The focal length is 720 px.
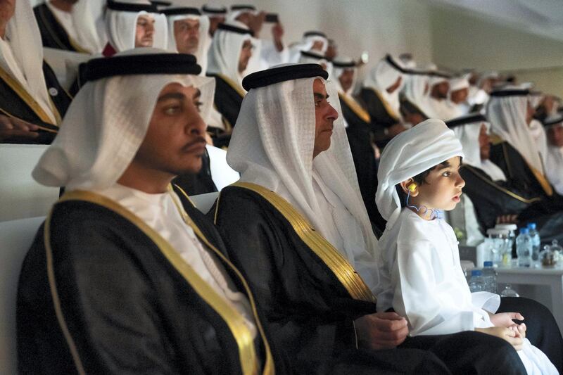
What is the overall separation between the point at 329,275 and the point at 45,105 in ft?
7.25

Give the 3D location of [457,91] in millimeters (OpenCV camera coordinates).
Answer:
(2326, -1263, 9453)

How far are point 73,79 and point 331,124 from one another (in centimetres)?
194

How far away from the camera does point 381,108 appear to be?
8516mm

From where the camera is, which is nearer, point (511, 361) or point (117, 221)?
point (117, 221)

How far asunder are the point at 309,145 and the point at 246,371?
930 mm

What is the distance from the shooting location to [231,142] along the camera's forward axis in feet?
7.73

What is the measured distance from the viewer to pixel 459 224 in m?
4.50

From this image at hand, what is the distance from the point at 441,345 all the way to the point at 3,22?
2.87 metres

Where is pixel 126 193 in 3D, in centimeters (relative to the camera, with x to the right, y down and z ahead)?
(-34, 1, 157)

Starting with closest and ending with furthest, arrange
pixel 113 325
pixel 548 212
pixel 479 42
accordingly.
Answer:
1. pixel 113 325
2. pixel 548 212
3. pixel 479 42

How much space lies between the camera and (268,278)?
6.77 feet

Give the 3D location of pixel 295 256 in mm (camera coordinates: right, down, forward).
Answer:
(43, 206, 2141)

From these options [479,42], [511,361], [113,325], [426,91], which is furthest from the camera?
[479,42]

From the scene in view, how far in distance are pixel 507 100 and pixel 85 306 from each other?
18.5 ft

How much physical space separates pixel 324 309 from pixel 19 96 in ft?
7.40

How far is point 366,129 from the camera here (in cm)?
666

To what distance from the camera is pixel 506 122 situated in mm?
6352

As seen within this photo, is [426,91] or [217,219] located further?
[426,91]

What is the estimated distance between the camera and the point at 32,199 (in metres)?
2.19

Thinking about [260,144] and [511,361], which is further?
[260,144]

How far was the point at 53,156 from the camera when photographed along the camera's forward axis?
147cm

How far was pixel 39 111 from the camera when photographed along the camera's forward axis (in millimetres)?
3637
